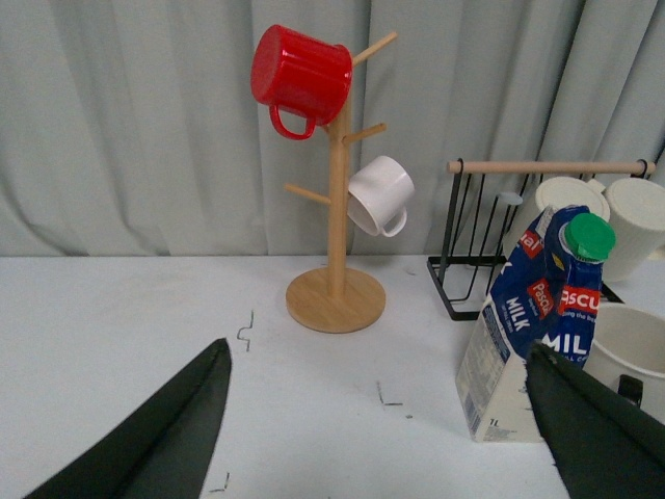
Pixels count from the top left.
Operator: Compute the displacement from the fingertips to the cup seen at (632, 347) in the end-effector frame. In inches, please. Roughly is fine.
Robot: Right by 11 inches / down by 8 inches / forward by 9 inches
Operator: distance from fingertips to the milk seen at (535, 327) (inches)? Roughly is fine.
Robot: 10 inches
